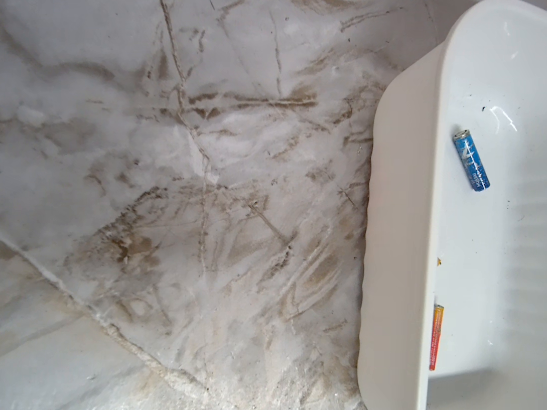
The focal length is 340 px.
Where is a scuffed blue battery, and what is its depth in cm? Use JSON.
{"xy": [467, 152], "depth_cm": 24.1}
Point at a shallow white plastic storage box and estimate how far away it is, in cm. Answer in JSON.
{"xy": [511, 254], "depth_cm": 26.3}
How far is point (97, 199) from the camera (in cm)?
16.8
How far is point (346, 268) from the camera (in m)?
0.22
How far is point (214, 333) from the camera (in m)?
0.19
